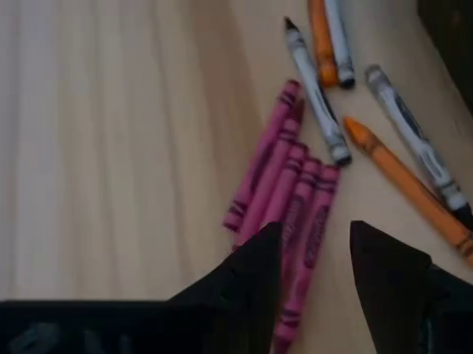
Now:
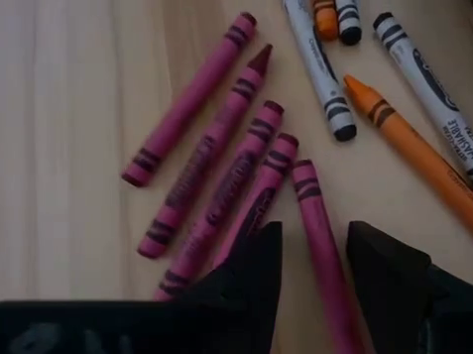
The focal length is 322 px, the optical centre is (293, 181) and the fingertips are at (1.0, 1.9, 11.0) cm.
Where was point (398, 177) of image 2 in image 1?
[385, 193]
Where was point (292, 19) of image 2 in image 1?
[302, 74]
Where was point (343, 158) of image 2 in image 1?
[344, 179]
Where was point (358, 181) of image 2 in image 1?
[355, 196]
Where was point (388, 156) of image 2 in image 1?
[377, 176]
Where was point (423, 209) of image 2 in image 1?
[404, 216]
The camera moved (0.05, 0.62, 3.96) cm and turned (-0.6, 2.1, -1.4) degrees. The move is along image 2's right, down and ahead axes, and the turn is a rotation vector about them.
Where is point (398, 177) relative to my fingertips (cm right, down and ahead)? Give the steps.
In image 1: (385, 193)
Lens distortion: small
Without the rotation = (385, 193) rotated by (0.6, -2.1, 1.4) degrees = (372, 192)
Parallax in x = 372 - 398 = -26 px
Pixels from centre = 372 - 293 = 79 px
Depth = (focal length · move right - pixels from centre · move ahead) / parallax = (322 · 0.05 - 79 · 3.96) / (-26) = (16.1 - 312.84) / (-26) = -296.74 / (-26) = 11.4 cm
Right of the camera = (x - centre x) · depth / focal length = (398 - 293) · 11.4 / 322 = 3.7 cm
Down from the camera = (y - centre y) · depth / focal length = (177 - 181) · 11.4 / 322 = -0.1 cm
From the fingertips = (right, down, depth) - fingertips = (3.7, -0.1, 11.4) - (1.0, 1.9, 11.0) = (2.7, -2.0, 0.4) cm
Between the fingers? maybe
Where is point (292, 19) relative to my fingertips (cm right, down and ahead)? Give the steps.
In image 1: (302, 74)
Lens distortion: small
Without the rotation = (302, 74) rotated by (0.6, -2.1, 1.4) degrees = (293, 70)
Parallax in y = 70 - 19 = 51 px
Pixels from centre = 70 - 181 = -111 px
Depth = (focal length · move down - pixels from centre · move ahead) / parallax = (322 · 0.62 - (-111) · 3.96) / 51 = (199.64 - (-439.56)) / 51 = 639.2 / 51 = 12.5 cm
Right of the camera = (x - centre x) · depth / focal length = (292 - 293) · 12.5 / 322 = 0.0 cm
Down from the camera = (y - centre y) · depth / focal length = (19 - 181) · 12.5 / 322 = -6.3 cm
From the fingertips = (right, down, depth) - fingertips = (0.0, -6.3, 12.5) - (1.0, 1.9, 11.0) = (-1.0, -8.2, 1.5) cm
Between the fingers? no
